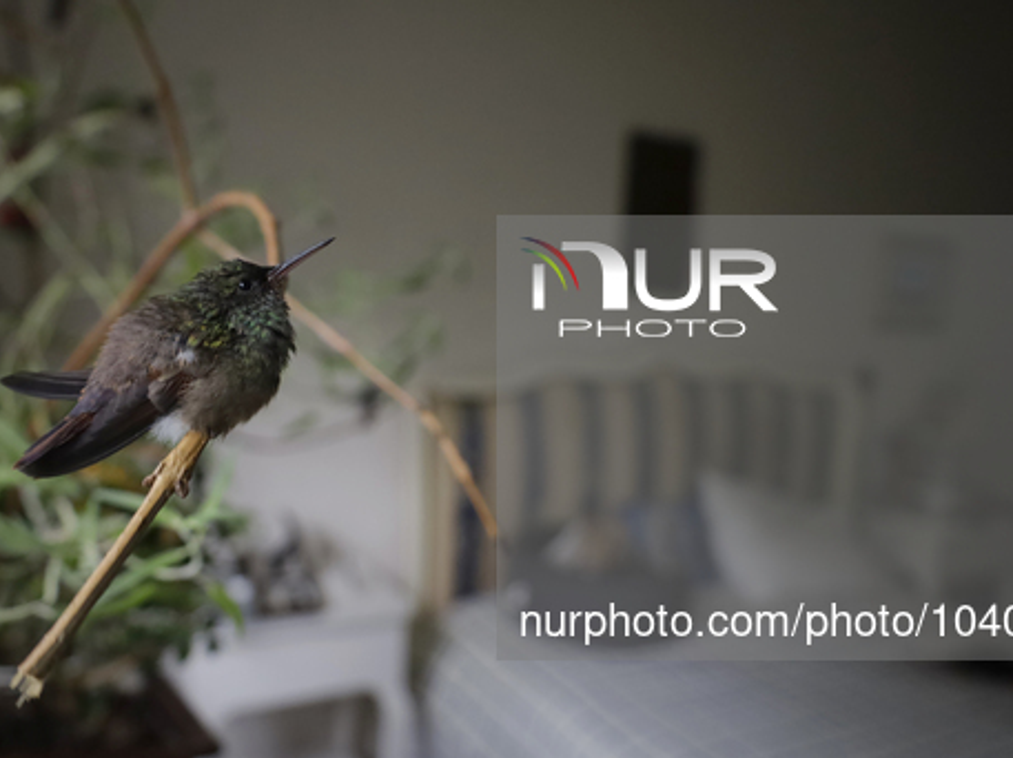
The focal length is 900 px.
The hummingbird at x=171, y=366 less wide than 0.05 m?
=> Yes
How long is it, the hummingbird at x=171, y=366? Answer in metres.
=> 0.093 m
Say which is nearer to the lens: the hummingbird at x=171, y=366 or the wooden headboard at x=635, y=453.
=> The hummingbird
the thin branch at x=109, y=566, width
Answer in metres.
=> 0.004 m
